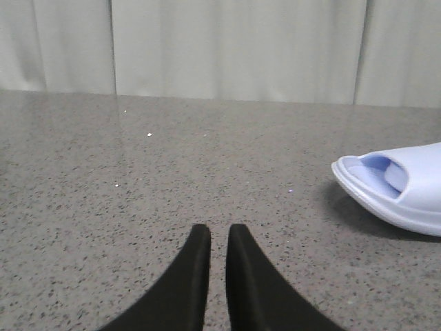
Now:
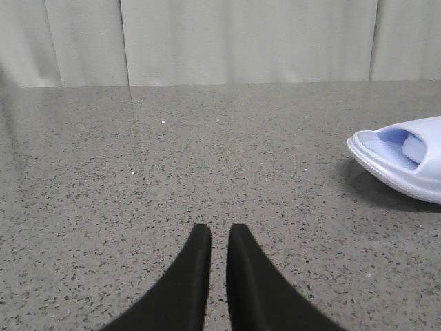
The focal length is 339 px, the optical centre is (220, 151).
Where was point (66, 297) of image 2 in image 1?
[43, 314]
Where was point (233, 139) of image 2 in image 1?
[219, 156]
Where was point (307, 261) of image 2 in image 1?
hidden
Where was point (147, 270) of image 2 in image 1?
[128, 289]
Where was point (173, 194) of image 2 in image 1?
[158, 210]
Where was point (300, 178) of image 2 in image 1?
[285, 200]
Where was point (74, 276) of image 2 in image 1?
[52, 292]
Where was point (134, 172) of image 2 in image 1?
[117, 185]
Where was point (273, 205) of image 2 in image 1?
[258, 225]
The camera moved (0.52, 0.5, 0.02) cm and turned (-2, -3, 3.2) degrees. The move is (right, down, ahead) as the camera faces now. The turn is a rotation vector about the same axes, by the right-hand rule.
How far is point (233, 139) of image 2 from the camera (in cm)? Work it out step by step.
In image 1: (219, 156)
Lens distortion: small
Corrected for the turn = (219, 156) rotated by (2, 3, -3.2) degrees = (237, 144)
Parallax in y = 144 - 139 = 5 px, too small to triangulate
Depth by eye ~ 39.2 cm
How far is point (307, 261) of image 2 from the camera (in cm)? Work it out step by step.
In image 1: hidden, so can't triangulate
Depth by eye ~ 21.7 cm
